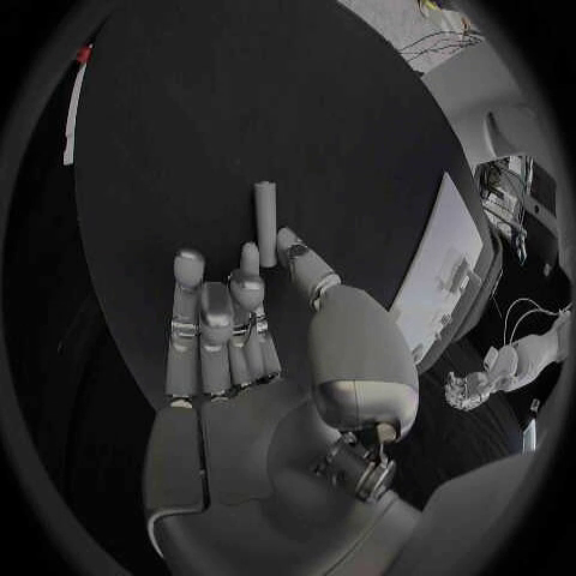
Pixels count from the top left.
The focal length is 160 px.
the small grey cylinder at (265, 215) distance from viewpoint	9.9 centimeters
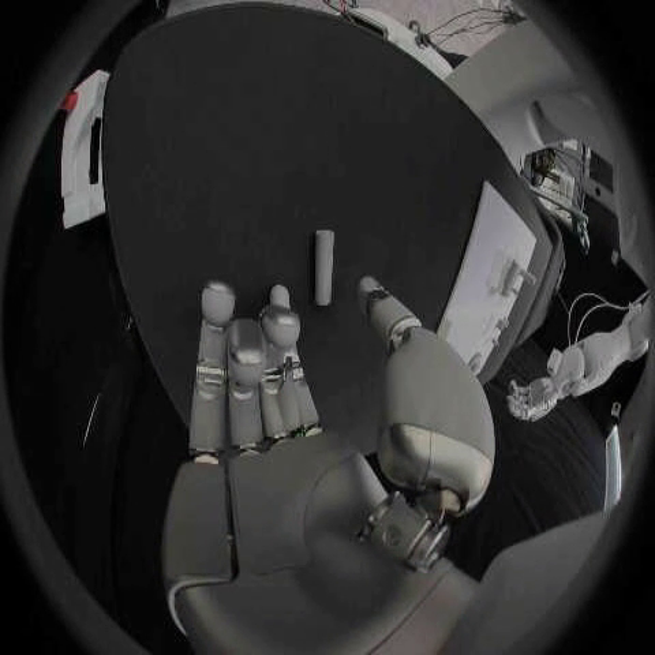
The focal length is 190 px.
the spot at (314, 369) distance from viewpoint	19.7 centimeters
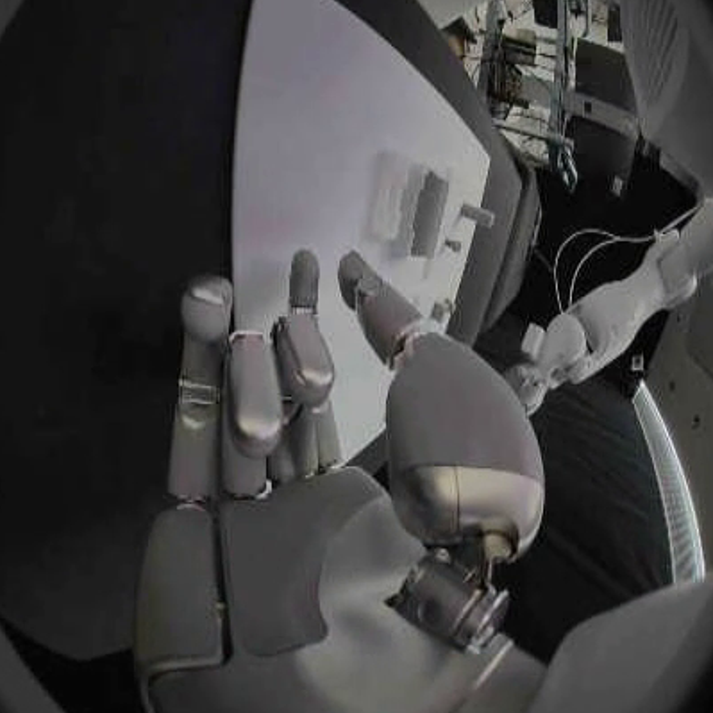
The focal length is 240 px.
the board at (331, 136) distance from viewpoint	12.0 centimeters
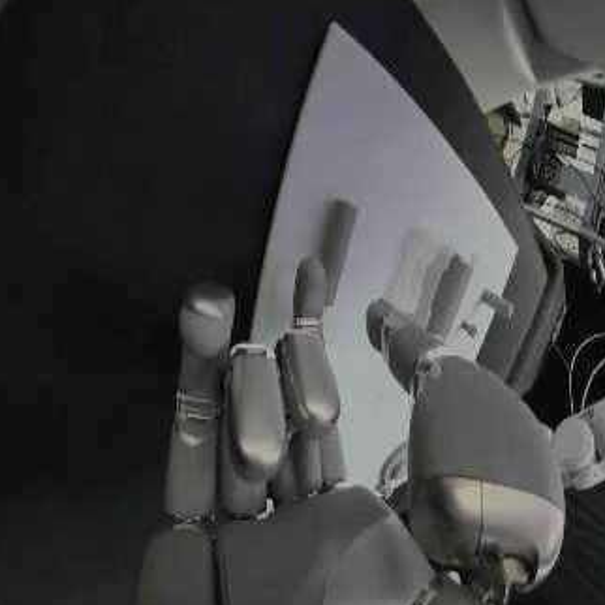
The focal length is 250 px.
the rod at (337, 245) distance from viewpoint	14.1 centimeters
